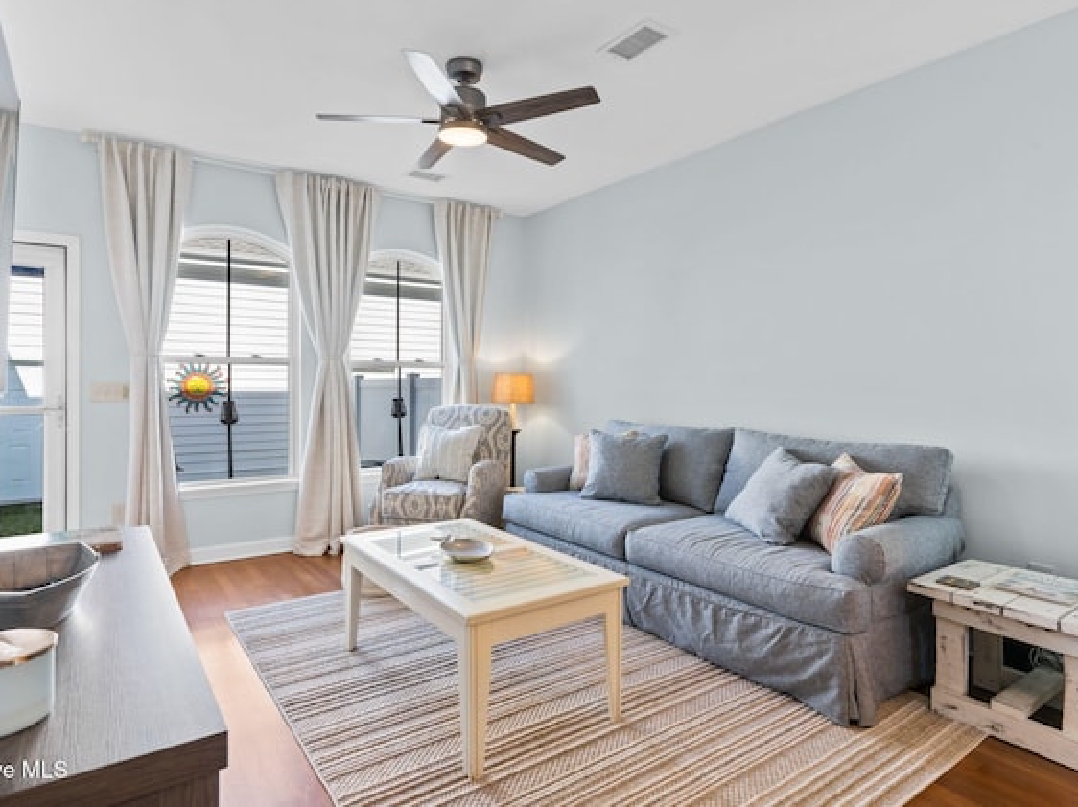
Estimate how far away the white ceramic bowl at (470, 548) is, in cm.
246.7
